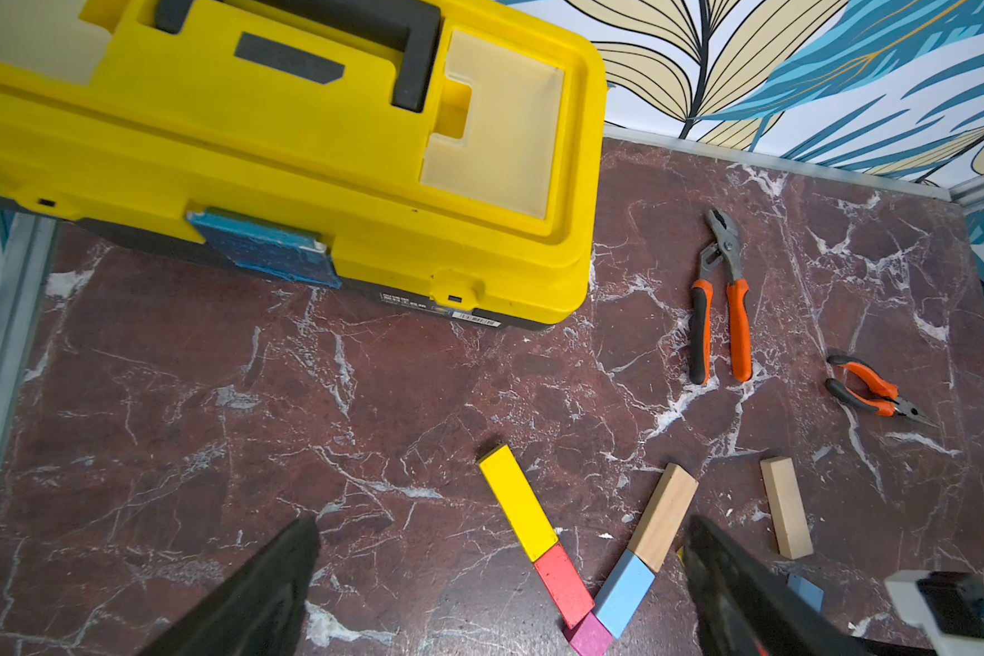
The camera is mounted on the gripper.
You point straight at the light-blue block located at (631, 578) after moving 0.120 m to the right and 0.260 m down.
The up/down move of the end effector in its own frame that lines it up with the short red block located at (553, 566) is 0.237 m down.
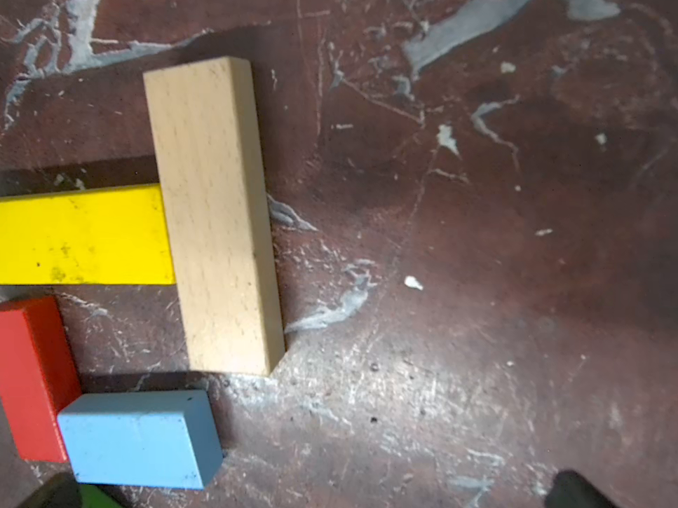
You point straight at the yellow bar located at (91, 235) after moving 0.076 m to the left and 0.014 m up.
